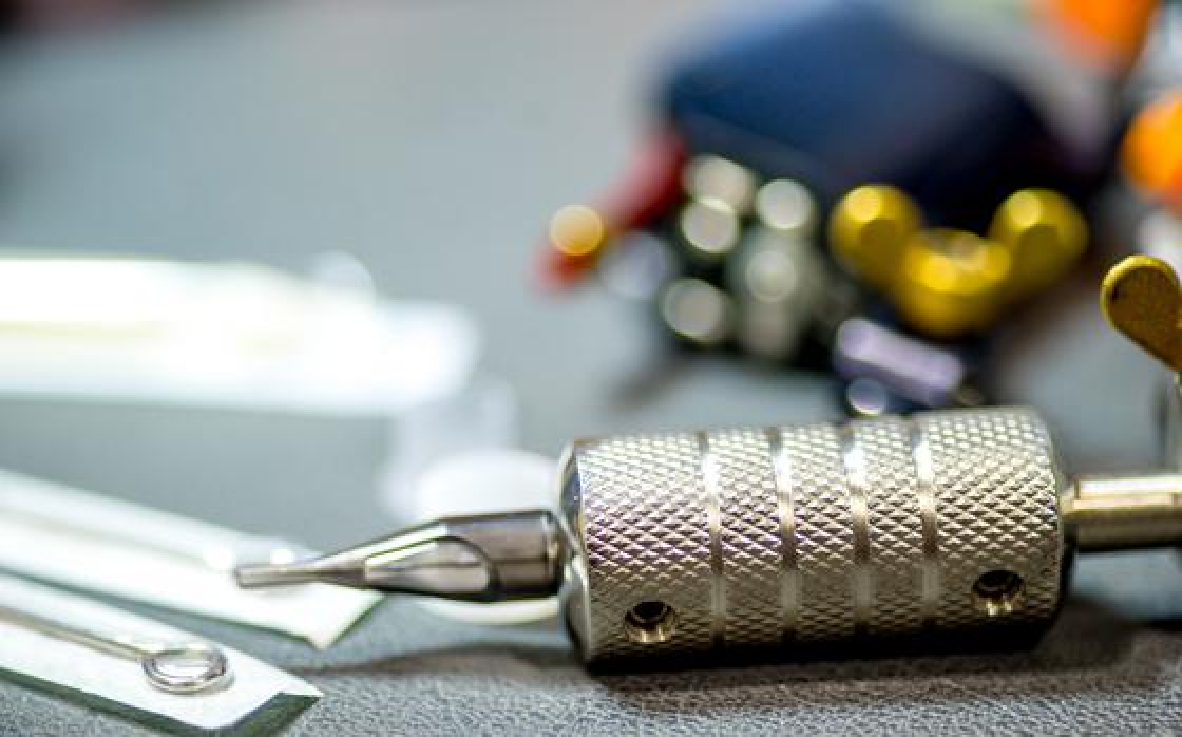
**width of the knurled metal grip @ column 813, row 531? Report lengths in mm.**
22 millimetres, roughly.

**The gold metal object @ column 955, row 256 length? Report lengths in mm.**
My estimate is 30 millimetres.

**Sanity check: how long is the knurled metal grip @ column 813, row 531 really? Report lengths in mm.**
It comes to about 50 millimetres.

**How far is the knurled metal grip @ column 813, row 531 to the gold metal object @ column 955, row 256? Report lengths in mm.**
Roughly 70 millimetres.

